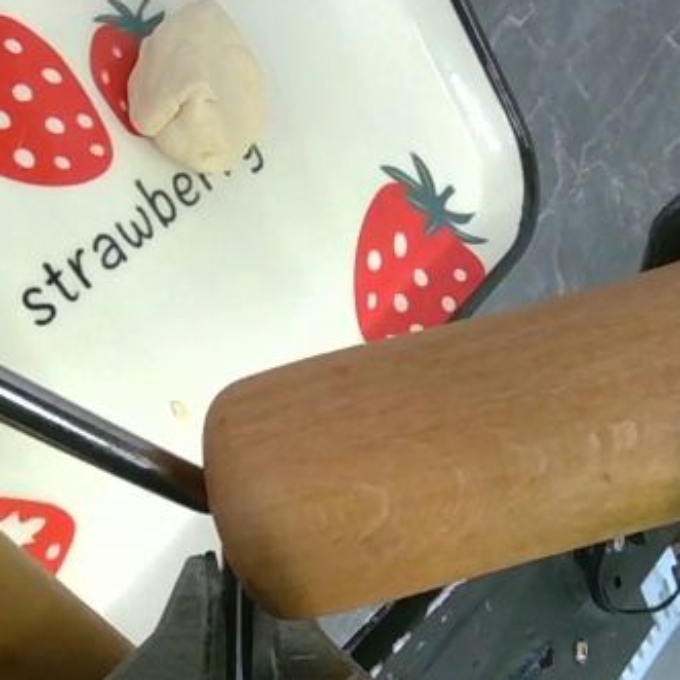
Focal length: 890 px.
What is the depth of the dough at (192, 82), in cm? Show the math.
True size ≈ 4.5 cm
Endpoints: (147, 36), (253, 143)
Apparent size = √((253 − 147)² + (143 − 36)²) = 151 px
Depth = focal length × true size / apparent size = 890 × 4.5 / 151 = 26.5 cm
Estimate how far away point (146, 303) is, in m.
0.281
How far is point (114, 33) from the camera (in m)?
0.275
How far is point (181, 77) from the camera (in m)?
0.259
